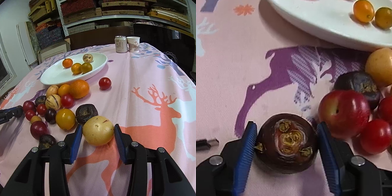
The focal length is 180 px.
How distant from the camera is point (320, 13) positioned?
0.25m

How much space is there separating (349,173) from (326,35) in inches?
5.84

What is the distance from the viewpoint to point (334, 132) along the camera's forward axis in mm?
132

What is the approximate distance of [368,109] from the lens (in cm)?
13.3

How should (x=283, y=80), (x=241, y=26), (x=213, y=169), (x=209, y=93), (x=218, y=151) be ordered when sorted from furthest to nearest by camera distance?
1. (x=241, y=26)
2. (x=283, y=80)
3. (x=209, y=93)
4. (x=218, y=151)
5. (x=213, y=169)

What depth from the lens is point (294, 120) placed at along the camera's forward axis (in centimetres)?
11.7

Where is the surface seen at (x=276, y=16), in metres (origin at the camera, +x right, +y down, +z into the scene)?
(-0.024, -0.118, 0.242)

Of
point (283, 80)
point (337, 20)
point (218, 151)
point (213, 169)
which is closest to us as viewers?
point (213, 169)

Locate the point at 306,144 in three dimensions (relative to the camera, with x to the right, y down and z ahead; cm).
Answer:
(0.8, 2.9, 11.1)

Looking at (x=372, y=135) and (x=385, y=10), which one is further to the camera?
(x=385, y=10)

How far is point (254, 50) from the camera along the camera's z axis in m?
0.20

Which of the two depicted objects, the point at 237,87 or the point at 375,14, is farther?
the point at 375,14

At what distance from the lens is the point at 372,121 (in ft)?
0.45

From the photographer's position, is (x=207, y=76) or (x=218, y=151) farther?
(x=207, y=76)

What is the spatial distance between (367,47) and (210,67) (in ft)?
0.56

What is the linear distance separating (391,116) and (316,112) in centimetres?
7.0

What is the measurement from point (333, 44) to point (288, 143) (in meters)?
0.16

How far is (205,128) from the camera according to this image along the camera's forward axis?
0.14 meters

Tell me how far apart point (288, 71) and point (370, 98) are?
0.281ft

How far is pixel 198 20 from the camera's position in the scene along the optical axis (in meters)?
0.22

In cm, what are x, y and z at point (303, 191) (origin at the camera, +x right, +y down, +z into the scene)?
(0.7, 6.9, 12.0)

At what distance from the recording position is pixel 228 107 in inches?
5.94

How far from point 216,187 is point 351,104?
0.10 metres
